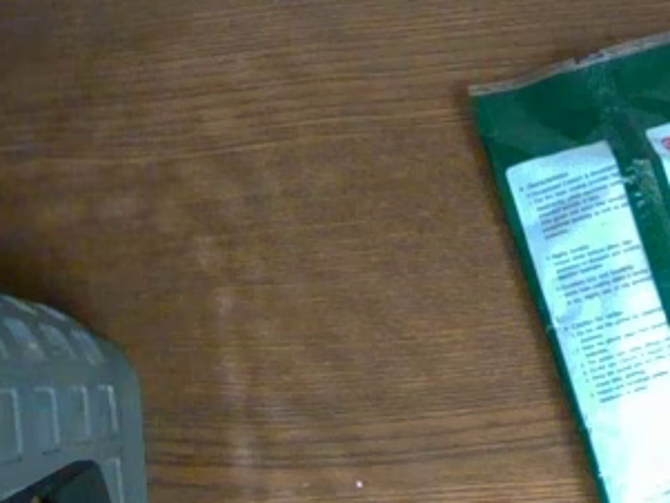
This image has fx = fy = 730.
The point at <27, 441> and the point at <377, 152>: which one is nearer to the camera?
the point at <27, 441>
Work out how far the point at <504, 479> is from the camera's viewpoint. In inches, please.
13.2 inches
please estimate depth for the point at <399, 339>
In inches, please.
14.0 inches
